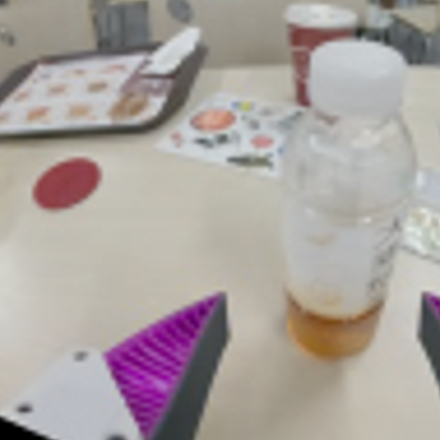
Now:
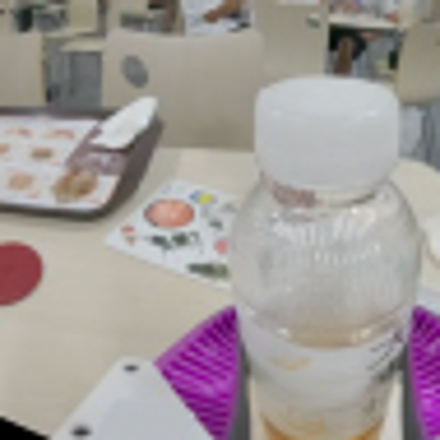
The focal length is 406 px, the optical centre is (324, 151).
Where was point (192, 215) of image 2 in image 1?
[233, 119]
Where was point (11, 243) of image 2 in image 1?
[71, 159]
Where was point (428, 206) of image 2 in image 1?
out of view
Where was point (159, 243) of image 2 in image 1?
[203, 143]
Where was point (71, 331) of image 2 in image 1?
[124, 218]
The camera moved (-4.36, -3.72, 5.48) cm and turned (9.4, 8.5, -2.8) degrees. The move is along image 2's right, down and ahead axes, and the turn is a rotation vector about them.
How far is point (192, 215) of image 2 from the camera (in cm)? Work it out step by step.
In image 1: (233, 119)
Lens distortion: too large to triangulate
Depth by eye ≈ 43.9 cm
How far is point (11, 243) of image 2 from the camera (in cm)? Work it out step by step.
In image 1: (71, 159)
Lens distortion: too large to triangulate
Depth by eye ≈ 32.2 cm
